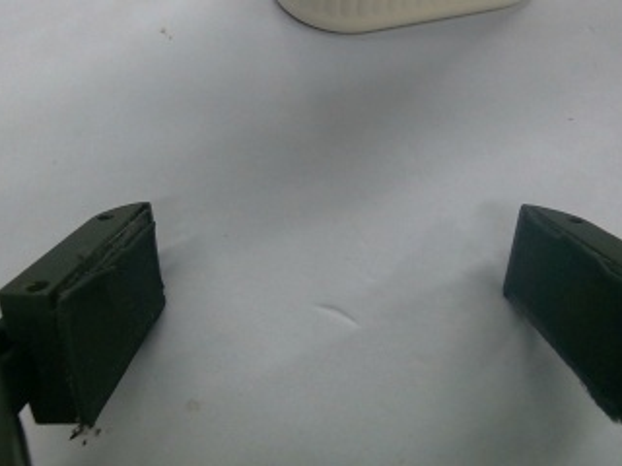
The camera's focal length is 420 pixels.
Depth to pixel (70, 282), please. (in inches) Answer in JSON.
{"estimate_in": 2.6}
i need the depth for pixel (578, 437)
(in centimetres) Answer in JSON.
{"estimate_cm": 9.1}
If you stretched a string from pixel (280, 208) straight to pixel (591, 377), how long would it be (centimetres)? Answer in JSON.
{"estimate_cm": 7.5}
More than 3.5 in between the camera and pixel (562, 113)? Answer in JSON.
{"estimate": true}
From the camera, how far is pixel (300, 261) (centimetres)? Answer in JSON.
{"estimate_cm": 10.6}
